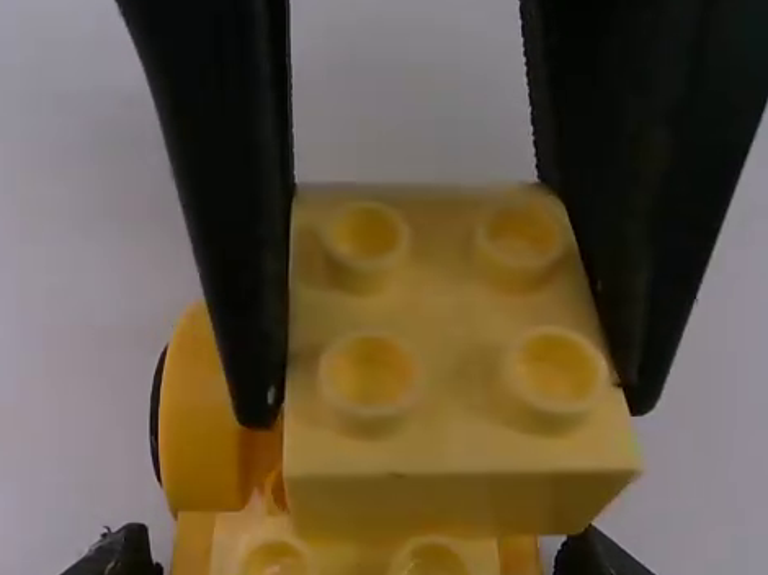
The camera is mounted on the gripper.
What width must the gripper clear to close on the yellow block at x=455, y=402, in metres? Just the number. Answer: 0.031
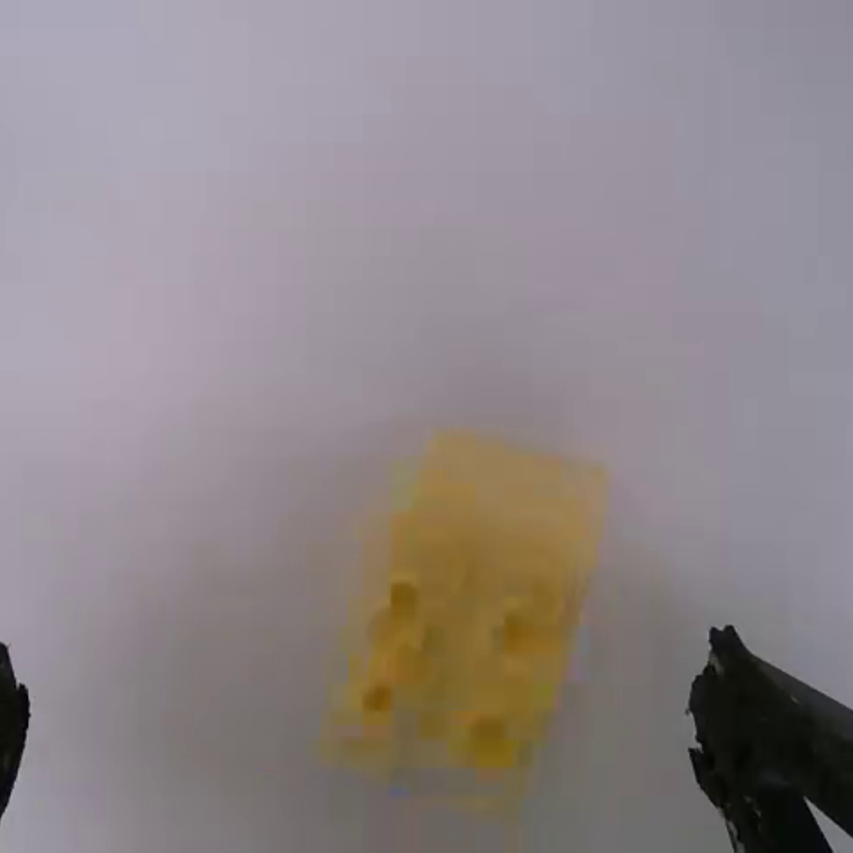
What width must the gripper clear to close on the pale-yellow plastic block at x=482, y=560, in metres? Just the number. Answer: 0.039
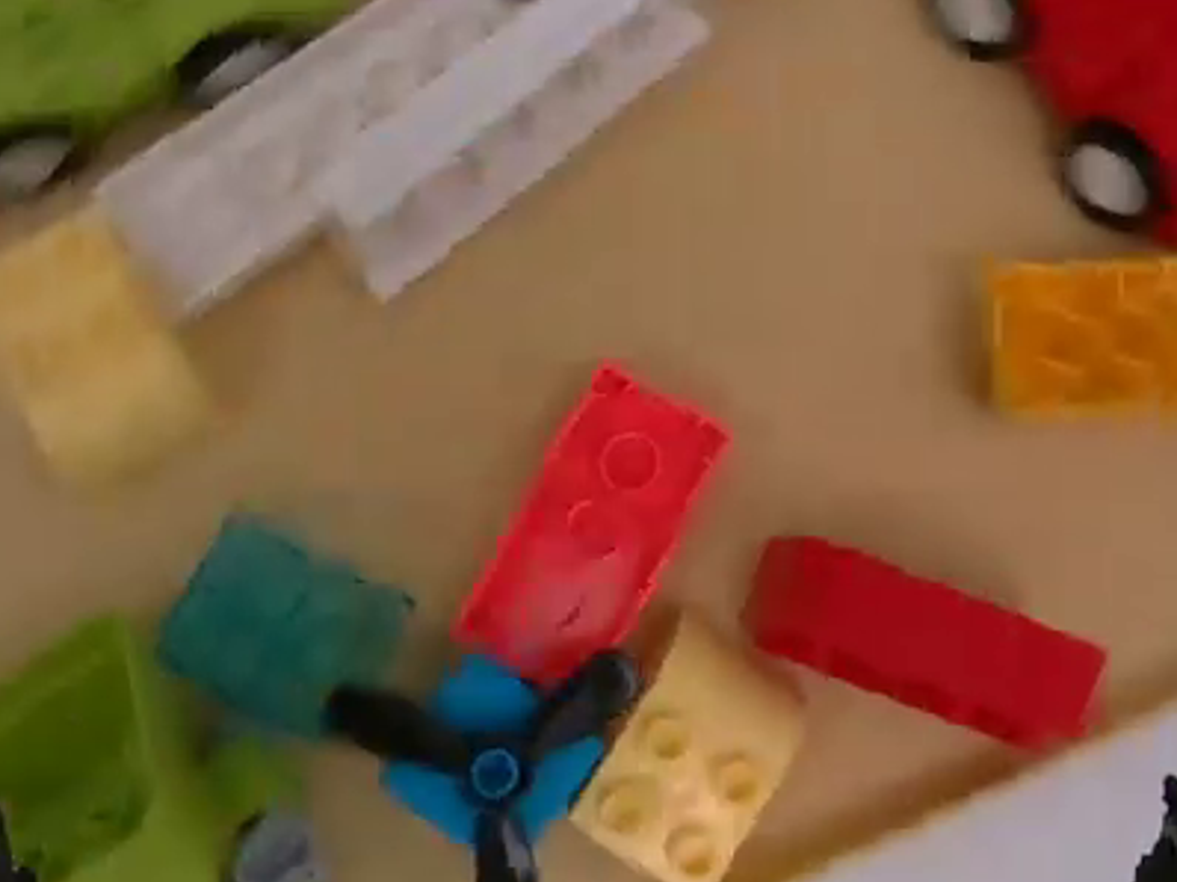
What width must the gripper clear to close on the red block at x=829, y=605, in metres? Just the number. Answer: 0.024
